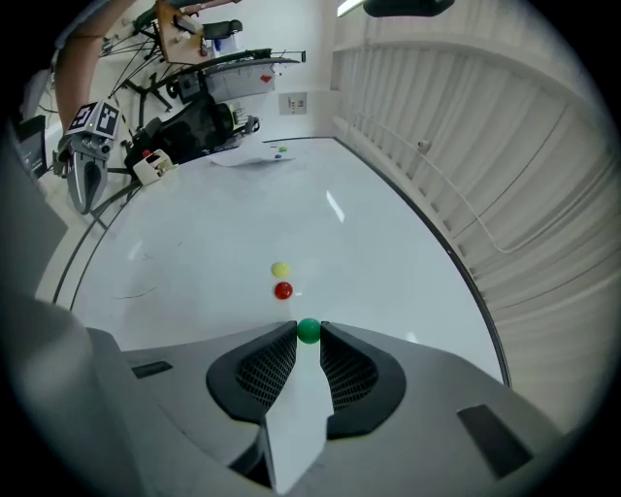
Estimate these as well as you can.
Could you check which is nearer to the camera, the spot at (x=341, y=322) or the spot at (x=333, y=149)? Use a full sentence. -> When the spot at (x=341, y=322) and the spot at (x=333, y=149) are compared by distance to the camera, the closer is the spot at (x=341, y=322).
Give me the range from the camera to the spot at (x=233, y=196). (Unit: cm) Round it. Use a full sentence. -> Relative to the camera, the spot at (x=233, y=196) sits at a depth of 28cm.
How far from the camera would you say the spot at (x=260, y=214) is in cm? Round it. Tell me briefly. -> Measured from the camera, the spot at (x=260, y=214) is 25cm away.
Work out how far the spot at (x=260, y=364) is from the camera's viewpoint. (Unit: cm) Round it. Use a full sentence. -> The range from the camera to the spot at (x=260, y=364) is 6cm.
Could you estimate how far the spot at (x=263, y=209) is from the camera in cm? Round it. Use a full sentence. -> The spot at (x=263, y=209) has a depth from the camera of 25cm.
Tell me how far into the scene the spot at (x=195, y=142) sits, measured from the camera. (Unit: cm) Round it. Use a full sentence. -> From the viewpoint of this photo, the spot at (x=195, y=142) is 103cm away.
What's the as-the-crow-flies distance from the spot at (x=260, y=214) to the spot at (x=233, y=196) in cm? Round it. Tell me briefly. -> Straight-line distance, the spot at (x=260, y=214) to the spot at (x=233, y=196): 10cm.
